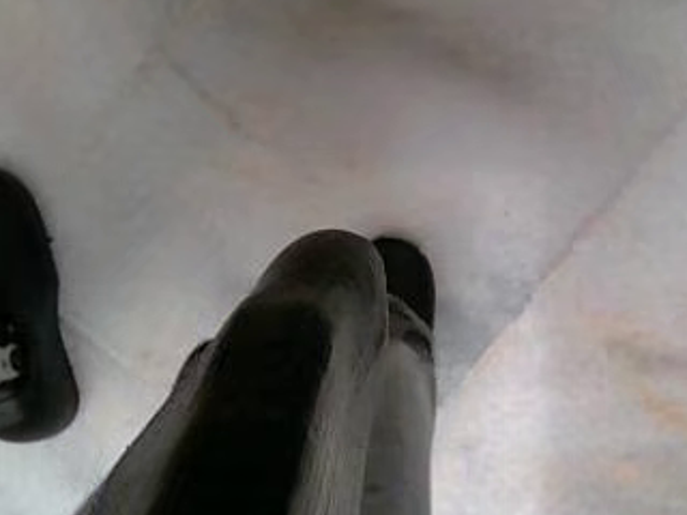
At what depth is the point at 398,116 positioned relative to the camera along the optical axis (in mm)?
621

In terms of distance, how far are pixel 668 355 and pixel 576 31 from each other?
245mm

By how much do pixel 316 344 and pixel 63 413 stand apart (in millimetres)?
614

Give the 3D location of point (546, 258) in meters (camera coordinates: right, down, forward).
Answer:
(0.146, 0.001, 0.615)

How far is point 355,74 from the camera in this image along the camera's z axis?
622 mm

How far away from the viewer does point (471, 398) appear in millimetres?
629

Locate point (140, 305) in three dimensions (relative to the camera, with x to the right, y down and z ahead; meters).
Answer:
(-0.142, 0.034, 0.653)

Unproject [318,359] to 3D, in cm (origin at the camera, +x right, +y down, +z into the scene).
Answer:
(-0.2, 0.8, 7.0)

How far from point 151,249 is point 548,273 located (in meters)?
0.286

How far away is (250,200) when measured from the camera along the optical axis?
638 mm

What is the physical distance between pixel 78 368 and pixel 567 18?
432 millimetres

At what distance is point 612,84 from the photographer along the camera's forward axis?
0.601m

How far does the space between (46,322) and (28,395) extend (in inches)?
1.97

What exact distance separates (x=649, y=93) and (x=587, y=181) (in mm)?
79

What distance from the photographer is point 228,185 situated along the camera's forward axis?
2.097ft

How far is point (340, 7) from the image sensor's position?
0.621 m

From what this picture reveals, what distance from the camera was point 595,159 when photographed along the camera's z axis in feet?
1.990

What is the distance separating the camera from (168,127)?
642 millimetres
